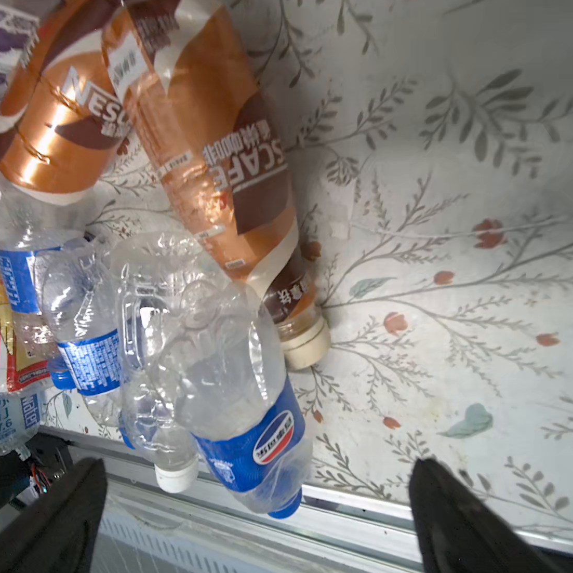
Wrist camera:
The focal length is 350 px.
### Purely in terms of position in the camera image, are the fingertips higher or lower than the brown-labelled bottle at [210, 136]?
The fingertips are lower in the camera image.

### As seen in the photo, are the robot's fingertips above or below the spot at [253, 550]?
In the photo, the robot's fingertips are above the spot at [253, 550].

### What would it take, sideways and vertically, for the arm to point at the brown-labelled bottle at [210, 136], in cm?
Approximately 2 cm to the left and 7 cm up.

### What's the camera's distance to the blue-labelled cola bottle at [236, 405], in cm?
Depth: 14 cm.

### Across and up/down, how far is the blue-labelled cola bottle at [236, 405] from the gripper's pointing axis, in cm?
In gripper coordinates, pointing the fingers straight at the blue-labelled cola bottle at [236, 405] calls for a shift of 1 cm to the left and 2 cm down.

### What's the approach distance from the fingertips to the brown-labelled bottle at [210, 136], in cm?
9 cm from the fingertips.

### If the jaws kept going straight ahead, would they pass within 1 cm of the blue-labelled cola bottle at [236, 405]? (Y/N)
N

